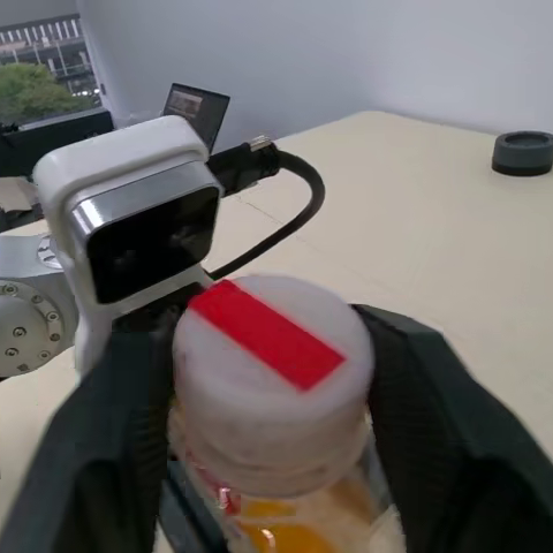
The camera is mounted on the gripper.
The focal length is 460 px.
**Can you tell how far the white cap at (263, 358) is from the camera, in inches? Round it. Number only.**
3

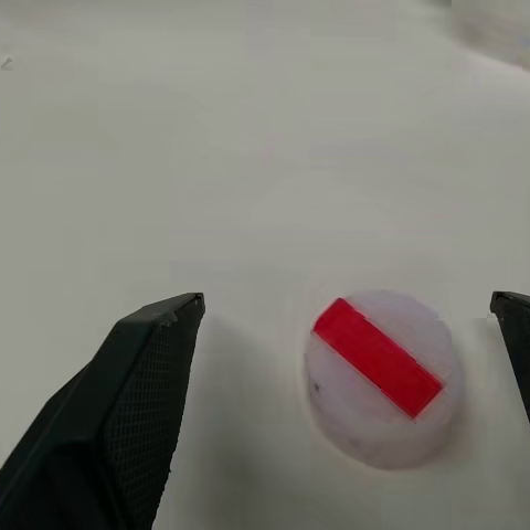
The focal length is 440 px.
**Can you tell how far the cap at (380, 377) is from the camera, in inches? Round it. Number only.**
4

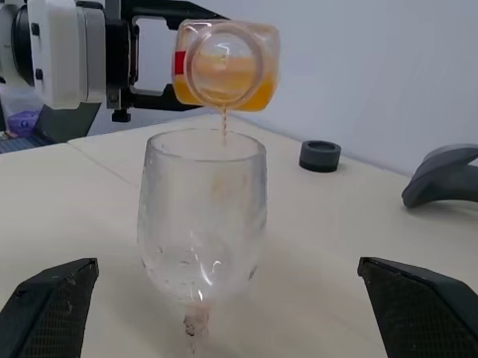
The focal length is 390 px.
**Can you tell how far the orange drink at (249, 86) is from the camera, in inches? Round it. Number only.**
8

